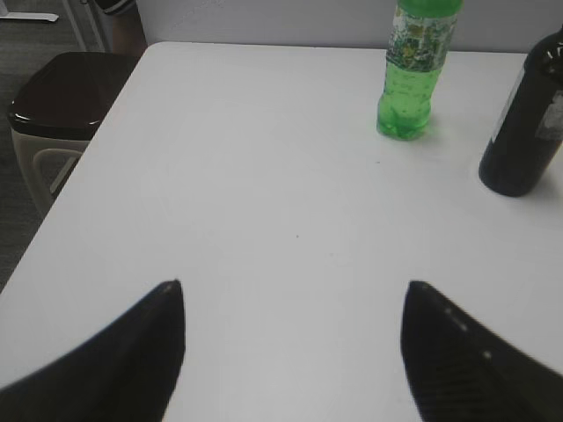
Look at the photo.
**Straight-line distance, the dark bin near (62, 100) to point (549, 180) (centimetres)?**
72.3 centimetres

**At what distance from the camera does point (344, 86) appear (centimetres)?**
53.2 centimetres

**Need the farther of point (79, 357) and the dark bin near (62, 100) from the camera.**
the dark bin near (62, 100)

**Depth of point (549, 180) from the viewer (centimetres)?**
42.1 centimetres

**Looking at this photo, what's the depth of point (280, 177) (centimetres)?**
43.4 centimetres

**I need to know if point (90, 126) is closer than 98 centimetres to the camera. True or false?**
true

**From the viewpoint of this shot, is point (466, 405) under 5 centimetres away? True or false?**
false

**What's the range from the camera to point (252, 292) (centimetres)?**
35.0 centimetres

